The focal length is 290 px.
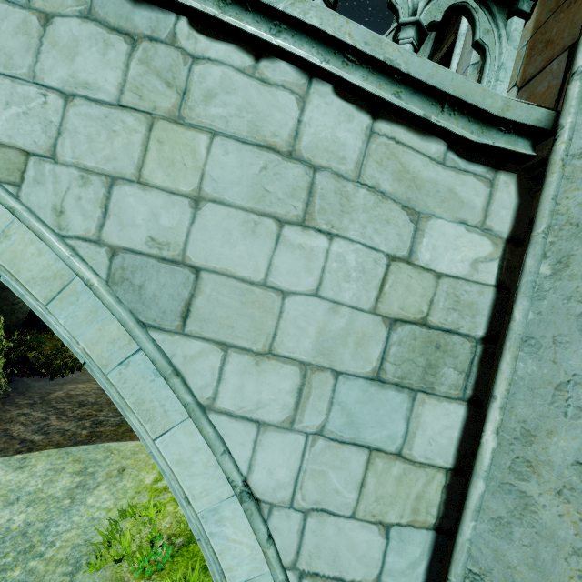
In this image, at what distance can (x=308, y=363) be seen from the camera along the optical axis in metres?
1.86

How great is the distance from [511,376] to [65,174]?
110 inches

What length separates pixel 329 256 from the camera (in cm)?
185

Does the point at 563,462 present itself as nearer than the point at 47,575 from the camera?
Yes

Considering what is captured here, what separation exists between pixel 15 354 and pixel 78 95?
42.4 feet

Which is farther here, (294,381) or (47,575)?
(47,575)

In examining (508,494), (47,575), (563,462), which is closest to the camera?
(563,462)

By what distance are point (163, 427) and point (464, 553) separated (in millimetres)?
1781

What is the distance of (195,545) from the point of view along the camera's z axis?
4.71 meters

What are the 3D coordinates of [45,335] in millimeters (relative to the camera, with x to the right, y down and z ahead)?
(-10948, 1970, 13000)

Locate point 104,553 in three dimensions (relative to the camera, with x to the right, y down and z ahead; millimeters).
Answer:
(-2980, 4184, 4641)

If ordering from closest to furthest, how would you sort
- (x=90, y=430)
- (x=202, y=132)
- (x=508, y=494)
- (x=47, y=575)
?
1. (x=508, y=494)
2. (x=202, y=132)
3. (x=47, y=575)
4. (x=90, y=430)

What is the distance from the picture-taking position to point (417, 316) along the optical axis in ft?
6.12

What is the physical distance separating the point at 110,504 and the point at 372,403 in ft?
20.6

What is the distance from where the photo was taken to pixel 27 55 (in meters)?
1.79

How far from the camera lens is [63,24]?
5.88ft

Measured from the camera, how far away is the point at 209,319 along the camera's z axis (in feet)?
5.99

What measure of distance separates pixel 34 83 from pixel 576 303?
10.7 feet

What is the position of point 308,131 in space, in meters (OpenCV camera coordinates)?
(0.11, -1.01, 1.83)

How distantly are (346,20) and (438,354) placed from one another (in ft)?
6.80

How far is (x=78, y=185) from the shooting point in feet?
5.90

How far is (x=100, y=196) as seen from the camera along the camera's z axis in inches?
70.8

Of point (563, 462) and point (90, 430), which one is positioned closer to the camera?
point (563, 462)
